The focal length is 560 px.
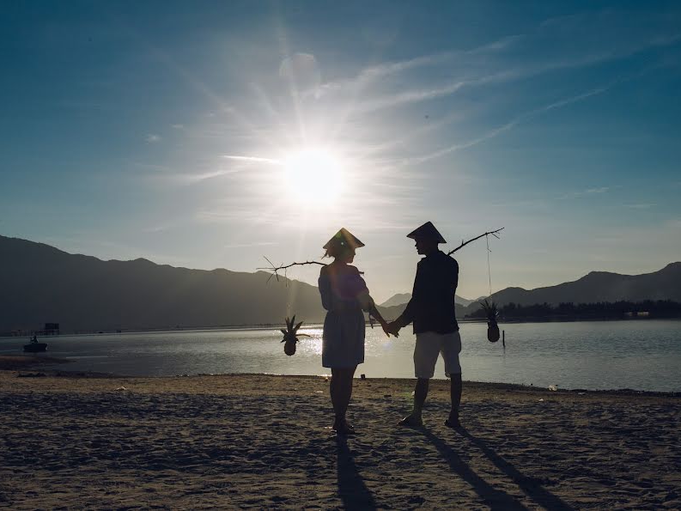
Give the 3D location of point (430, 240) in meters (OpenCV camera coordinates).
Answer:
(1.32, -0.22, 8.18)

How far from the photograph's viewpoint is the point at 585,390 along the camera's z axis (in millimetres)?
22722

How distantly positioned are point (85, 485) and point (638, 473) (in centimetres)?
524

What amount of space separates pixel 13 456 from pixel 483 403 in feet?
26.5

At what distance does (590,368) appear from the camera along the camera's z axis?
3503cm

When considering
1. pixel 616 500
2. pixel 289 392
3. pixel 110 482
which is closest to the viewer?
pixel 616 500

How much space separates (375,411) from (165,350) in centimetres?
7161

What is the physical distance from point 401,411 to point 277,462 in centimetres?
399

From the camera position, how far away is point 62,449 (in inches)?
276

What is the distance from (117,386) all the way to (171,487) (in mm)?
16388

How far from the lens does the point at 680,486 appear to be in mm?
4823

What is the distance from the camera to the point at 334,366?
7.59 m

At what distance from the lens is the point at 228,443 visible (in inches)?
283

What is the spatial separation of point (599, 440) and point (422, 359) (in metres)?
2.41

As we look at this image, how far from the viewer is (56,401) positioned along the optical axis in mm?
11899

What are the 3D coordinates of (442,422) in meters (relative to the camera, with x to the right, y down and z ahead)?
(1.56, 2.55, 8.53)

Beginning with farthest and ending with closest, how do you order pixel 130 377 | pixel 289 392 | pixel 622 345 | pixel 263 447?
pixel 622 345
pixel 130 377
pixel 289 392
pixel 263 447

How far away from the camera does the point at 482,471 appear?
5.58 meters

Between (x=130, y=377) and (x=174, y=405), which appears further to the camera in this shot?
(x=130, y=377)

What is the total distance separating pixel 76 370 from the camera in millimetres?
40419

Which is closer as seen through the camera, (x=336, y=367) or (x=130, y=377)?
(x=336, y=367)

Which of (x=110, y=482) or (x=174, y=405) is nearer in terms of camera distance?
(x=110, y=482)

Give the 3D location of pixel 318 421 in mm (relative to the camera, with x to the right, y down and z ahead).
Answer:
(-351, 2632, 8950)
